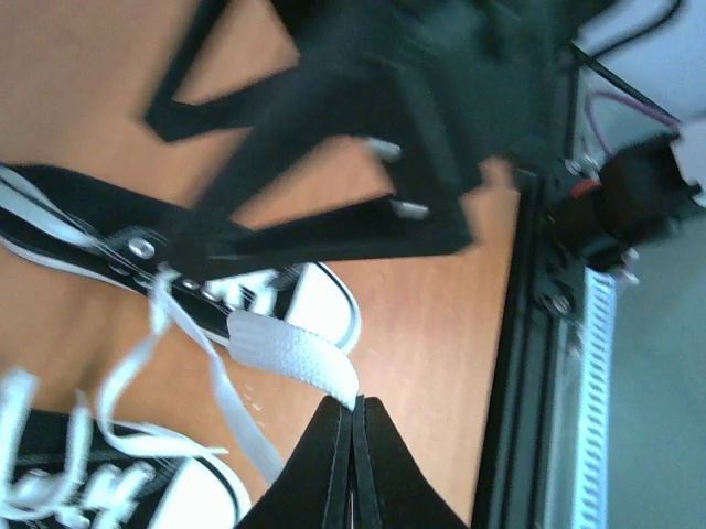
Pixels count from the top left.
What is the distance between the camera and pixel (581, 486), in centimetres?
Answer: 40.0 cm
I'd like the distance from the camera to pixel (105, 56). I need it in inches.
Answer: 13.5 in
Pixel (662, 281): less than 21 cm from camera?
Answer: nope
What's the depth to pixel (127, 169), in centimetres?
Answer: 32.5 cm
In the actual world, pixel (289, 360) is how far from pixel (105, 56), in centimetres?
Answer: 36.3 cm
